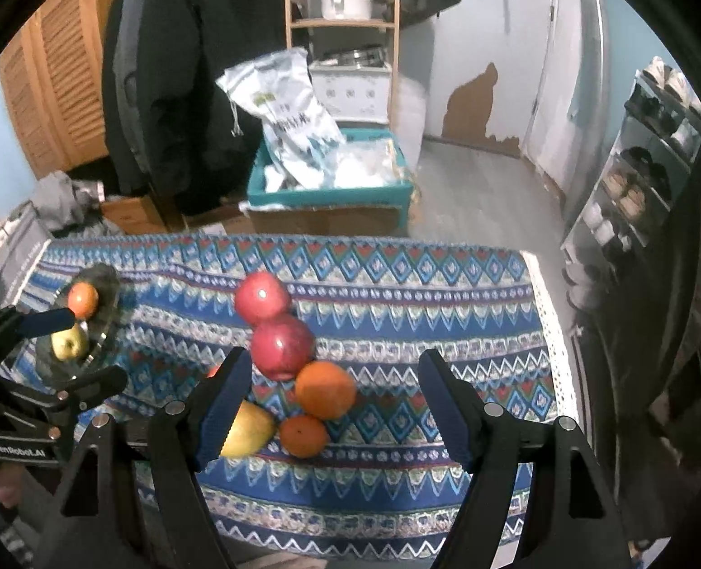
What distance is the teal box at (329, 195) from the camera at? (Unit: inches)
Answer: Approximately 21.4 inches.
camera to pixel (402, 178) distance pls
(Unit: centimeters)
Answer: Roughly 53.2 centimeters from the viewpoint.
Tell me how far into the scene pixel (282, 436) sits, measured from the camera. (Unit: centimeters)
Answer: Depth: 23.2 centimeters.
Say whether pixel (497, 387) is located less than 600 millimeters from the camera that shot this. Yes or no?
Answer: yes
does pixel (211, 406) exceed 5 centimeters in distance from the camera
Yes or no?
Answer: yes
